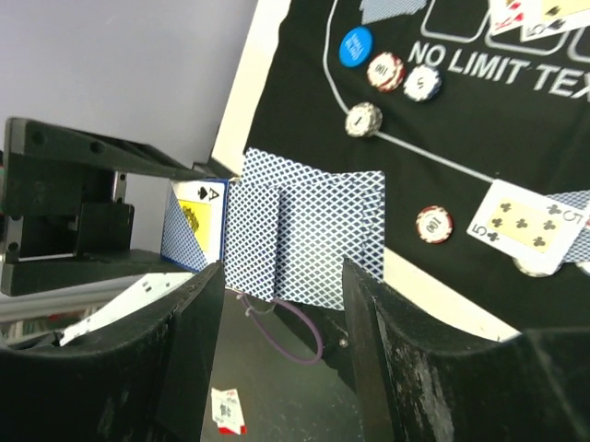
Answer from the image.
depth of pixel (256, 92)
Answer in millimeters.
624

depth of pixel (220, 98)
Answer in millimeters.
724

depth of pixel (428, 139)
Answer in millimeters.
417

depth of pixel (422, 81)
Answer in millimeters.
408

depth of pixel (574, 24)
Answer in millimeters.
324

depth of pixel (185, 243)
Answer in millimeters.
258

